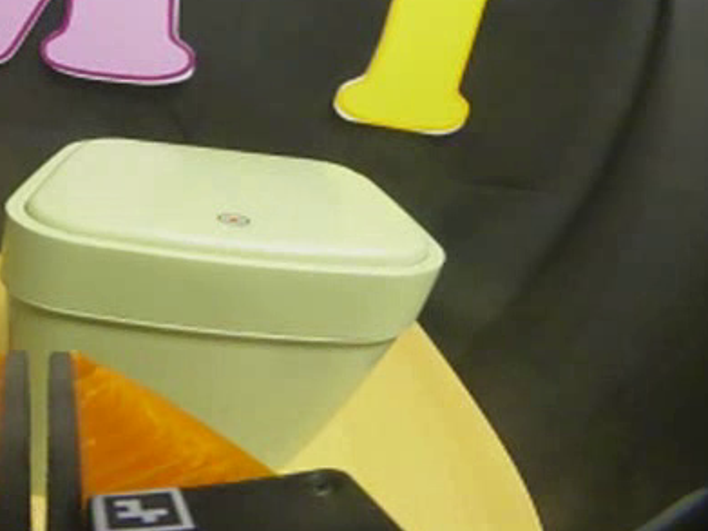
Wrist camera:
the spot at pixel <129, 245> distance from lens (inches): 8.9
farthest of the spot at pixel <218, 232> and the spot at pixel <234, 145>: spot at pixel <234, 145>
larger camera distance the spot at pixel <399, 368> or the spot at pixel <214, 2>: spot at pixel <399, 368>
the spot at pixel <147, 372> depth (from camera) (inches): 10.8
